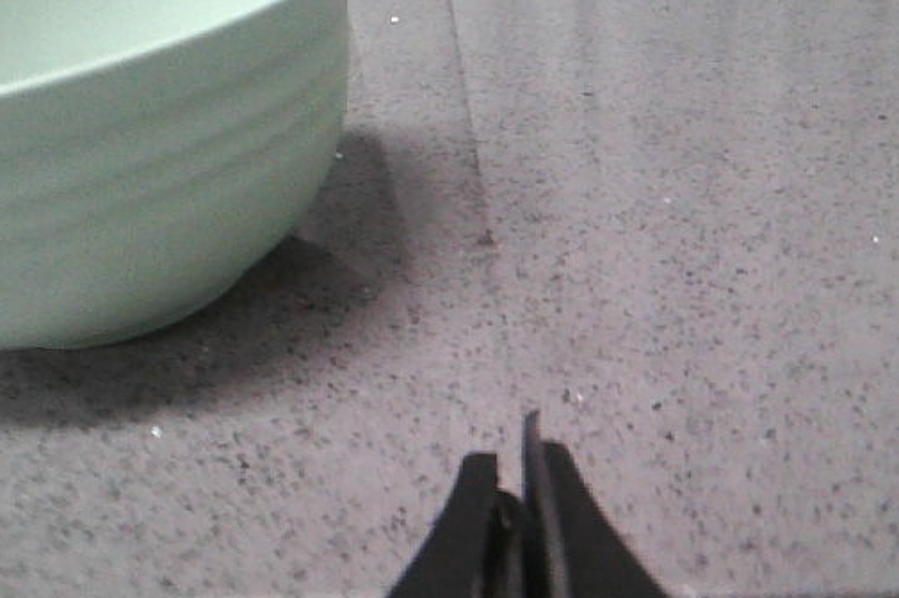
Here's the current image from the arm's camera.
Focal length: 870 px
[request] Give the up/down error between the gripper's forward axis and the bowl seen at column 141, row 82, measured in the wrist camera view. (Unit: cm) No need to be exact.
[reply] 4 centimetres up
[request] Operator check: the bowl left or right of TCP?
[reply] Left
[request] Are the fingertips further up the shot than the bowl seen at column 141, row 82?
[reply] No
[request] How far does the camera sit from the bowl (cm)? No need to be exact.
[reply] 20 centimetres
